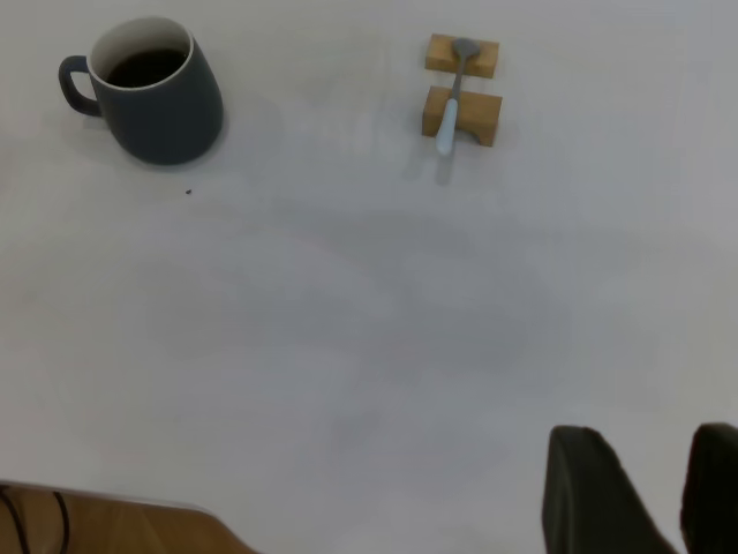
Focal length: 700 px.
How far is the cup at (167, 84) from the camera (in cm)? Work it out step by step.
Actual size ≈ 8.9 cm
Opposite edges: (107, 123), (205, 60)
Size in pixels = √((205 − 107)² + (123 − 60)²) = 117 px
Depth = focal length × actual size / size in pixels = 700 × 8.9 / 117 = 53.2 cm
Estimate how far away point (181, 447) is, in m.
0.465
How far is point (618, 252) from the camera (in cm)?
52.3
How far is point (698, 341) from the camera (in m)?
0.488
